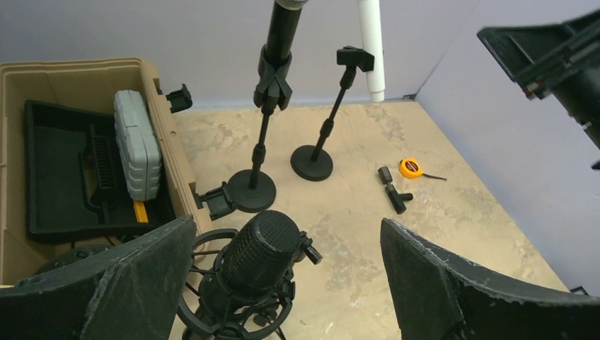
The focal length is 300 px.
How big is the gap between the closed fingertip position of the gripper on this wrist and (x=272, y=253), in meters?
0.053

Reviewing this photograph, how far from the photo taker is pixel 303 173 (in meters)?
0.738

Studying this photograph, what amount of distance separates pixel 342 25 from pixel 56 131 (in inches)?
26.23

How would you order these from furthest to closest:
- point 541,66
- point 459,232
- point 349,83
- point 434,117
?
point 434,117
point 459,232
point 349,83
point 541,66

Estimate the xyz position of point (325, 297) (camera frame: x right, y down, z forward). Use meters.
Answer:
(0.040, 0.237, 0.579)

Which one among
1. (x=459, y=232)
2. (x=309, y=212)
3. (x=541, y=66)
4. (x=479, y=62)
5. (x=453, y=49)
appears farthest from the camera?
(x=453, y=49)

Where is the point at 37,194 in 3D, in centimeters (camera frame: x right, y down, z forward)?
(-39.2, 3.2, 44.0)

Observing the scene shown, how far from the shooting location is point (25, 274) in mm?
385

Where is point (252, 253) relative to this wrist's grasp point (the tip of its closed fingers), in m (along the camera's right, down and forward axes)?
(-0.025, 0.027, 0.047)

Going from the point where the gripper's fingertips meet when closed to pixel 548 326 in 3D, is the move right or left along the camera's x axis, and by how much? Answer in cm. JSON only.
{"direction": "right", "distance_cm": 4.8}

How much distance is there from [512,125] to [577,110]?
1.853 feet

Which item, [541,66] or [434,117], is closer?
[541,66]

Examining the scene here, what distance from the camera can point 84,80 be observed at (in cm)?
56.4

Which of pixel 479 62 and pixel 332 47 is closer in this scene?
pixel 332 47

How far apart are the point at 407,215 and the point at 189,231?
2.280 ft

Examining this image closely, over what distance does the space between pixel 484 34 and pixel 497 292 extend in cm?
39.0

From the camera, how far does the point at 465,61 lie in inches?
36.73

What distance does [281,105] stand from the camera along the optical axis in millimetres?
447

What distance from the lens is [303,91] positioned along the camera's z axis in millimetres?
906

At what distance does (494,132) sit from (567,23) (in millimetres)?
638

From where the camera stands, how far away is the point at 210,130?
2.508ft

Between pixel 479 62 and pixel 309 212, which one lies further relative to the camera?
pixel 479 62

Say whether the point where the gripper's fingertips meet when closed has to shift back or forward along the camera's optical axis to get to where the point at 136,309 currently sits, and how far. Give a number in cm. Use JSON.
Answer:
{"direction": "back", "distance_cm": 5.5}

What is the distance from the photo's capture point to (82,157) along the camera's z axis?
1.840ft

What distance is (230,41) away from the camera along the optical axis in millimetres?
702

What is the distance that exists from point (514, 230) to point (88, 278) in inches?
38.36

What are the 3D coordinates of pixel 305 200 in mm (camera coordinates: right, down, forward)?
(1, 65, 704)
